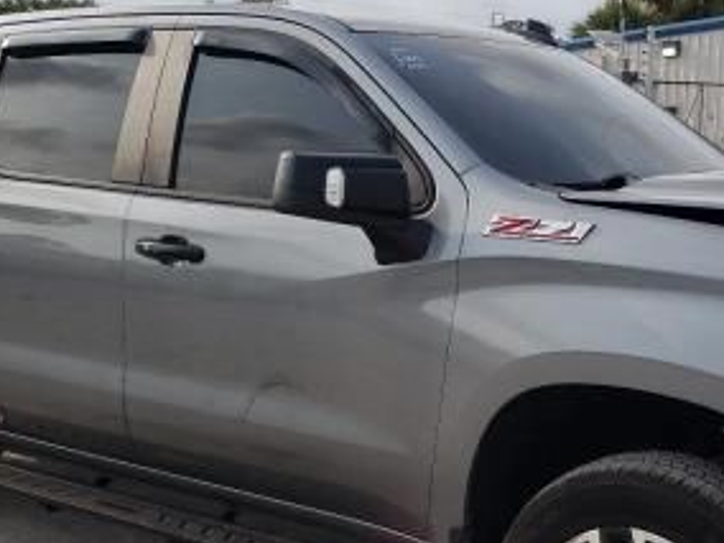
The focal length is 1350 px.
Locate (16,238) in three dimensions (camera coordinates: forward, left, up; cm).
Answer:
(444, 111, 10)

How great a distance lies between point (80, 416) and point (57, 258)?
1.66 ft

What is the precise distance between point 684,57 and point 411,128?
25870 millimetres

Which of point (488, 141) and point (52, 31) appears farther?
point (52, 31)

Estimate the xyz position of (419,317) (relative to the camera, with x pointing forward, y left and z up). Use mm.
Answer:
(3478, -148, -118)

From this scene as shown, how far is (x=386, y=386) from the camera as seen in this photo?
11.7 ft

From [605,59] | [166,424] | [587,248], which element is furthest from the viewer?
[605,59]

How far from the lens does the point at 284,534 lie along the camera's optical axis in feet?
12.8

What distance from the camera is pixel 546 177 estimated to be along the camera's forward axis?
11.9 ft

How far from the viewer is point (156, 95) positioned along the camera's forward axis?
168 inches

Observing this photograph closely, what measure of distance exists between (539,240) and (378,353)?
55cm

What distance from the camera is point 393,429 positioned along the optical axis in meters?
3.55

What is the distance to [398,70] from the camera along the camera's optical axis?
12.5ft

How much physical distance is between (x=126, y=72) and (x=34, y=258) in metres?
0.66

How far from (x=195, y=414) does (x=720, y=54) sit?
83.6ft

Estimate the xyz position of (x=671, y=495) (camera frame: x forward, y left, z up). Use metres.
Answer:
(3.04, -0.71, -0.51)

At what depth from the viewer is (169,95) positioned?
4.22m

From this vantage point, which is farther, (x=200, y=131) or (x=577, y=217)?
(x=200, y=131)

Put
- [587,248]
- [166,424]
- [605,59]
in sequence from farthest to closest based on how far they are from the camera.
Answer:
1. [605,59]
2. [166,424]
3. [587,248]

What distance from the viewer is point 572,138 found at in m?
3.93

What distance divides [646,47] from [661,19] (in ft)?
55.5

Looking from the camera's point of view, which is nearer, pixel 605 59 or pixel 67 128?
pixel 67 128

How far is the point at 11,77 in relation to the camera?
4.78 m
